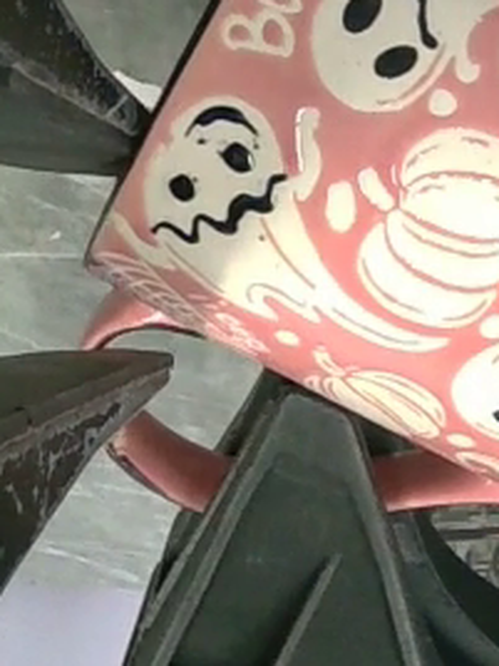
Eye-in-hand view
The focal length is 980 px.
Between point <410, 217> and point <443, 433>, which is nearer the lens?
Point <410, 217>.

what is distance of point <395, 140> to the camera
About 4.6 in.

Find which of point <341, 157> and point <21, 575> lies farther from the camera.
Point <21, 575>.

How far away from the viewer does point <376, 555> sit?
About 7.2 in.

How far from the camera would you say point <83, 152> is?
About 5.0 in.

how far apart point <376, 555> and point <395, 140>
About 3.6 in.

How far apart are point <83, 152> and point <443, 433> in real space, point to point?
About 2.6 in.

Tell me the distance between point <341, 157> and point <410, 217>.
About 0.5 in.

